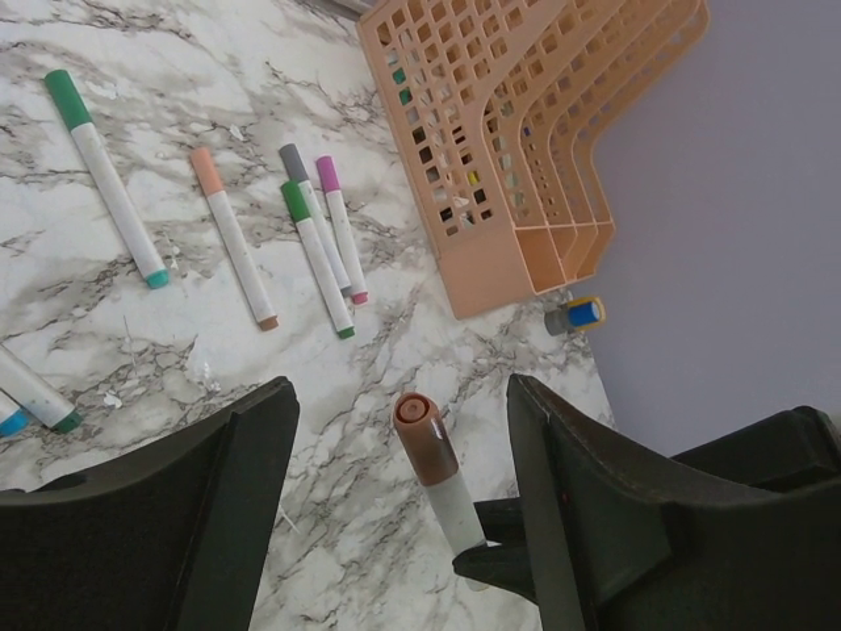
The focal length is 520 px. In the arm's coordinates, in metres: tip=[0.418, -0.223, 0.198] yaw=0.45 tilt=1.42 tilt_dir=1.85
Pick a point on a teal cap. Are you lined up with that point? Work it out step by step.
Teal cap: pixel (74, 112)
Spot straight below the gripper: (137, 470)
Gap right in the picture ≈ -0.080 m
Gap up in the picture ≈ 0.174 m
Picture right, in the arm's axes = (cos(yaw), sin(yaw)) = (cos(0.45), sin(0.45)) = (0.900, 0.435)
Picture up, in the arm's axes = (-sin(yaw), cos(yaw)) = (-0.435, 0.900)
Move = gap right · picture right + gap up · picture up = -0.080 · (0.900, 0.435) + 0.174 · (-0.435, 0.900) = (-0.148, 0.122) m
Goal = tip + move = (0.418, -0.223) + (-0.148, 0.122) = (0.270, -0.101) m
Distance to move = √((-0.148)² + 0.122²) = 0.192 m
Lined up (within 0.02 m)? 0.192 ≥ 0.02, so no
